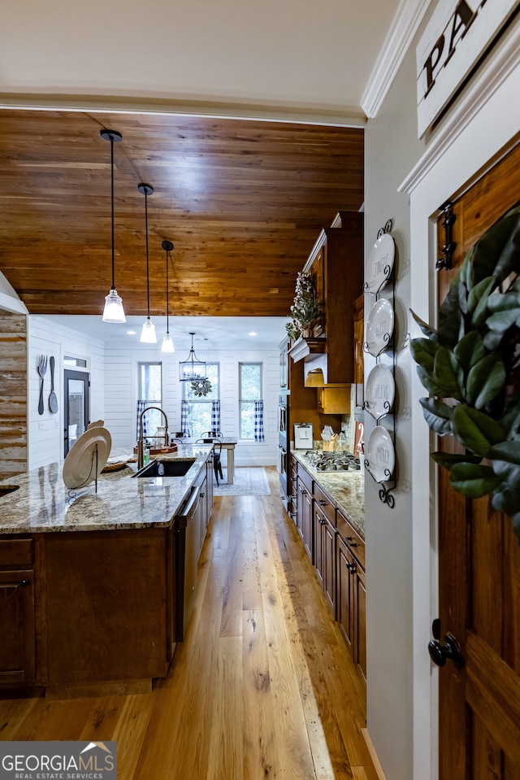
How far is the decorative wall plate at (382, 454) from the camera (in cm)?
129.9
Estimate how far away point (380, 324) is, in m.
1.302
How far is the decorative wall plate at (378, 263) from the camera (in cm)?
130.7
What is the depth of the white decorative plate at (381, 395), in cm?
131.1
